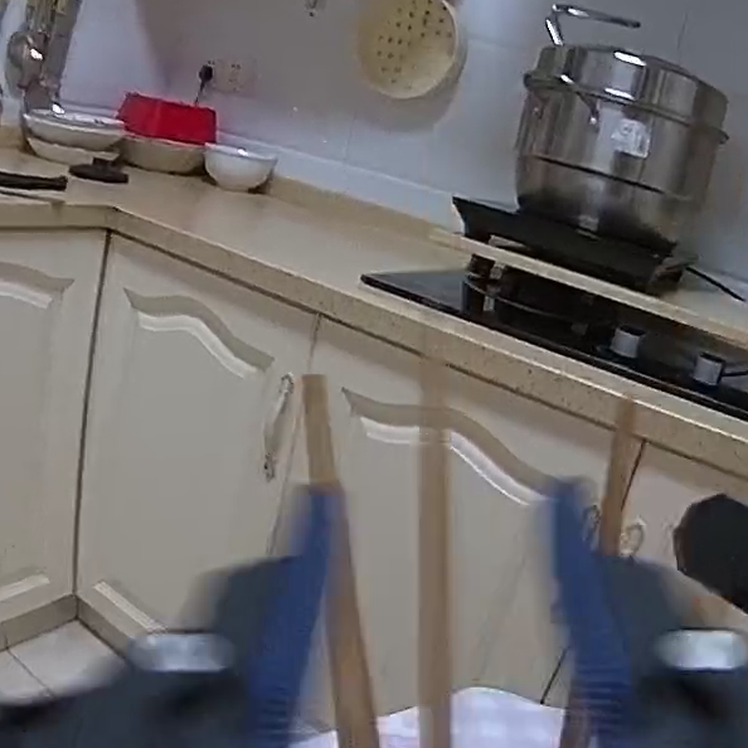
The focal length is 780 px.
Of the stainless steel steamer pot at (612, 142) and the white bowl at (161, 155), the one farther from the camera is the white bowl.
